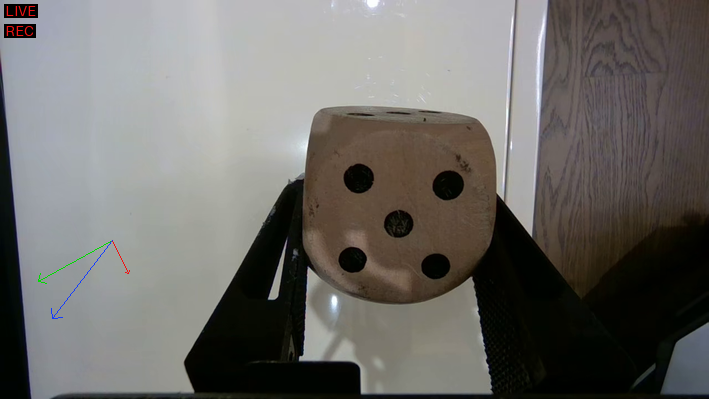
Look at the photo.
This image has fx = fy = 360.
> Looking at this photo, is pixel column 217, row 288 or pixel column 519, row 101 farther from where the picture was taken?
pixel column 217, row 288
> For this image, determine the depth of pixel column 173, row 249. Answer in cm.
27.0 centimetres
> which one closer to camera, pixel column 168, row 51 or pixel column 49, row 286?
pixel column 168, row 51
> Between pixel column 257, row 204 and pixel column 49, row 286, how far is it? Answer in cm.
19.0 centimetres
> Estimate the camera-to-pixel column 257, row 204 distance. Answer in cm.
25.3 centimetres
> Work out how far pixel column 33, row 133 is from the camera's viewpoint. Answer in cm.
27.2 centimetres
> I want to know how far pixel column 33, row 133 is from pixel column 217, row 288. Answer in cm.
17.9 centimetres
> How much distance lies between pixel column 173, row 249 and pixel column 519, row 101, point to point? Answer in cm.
25.8 centimetres
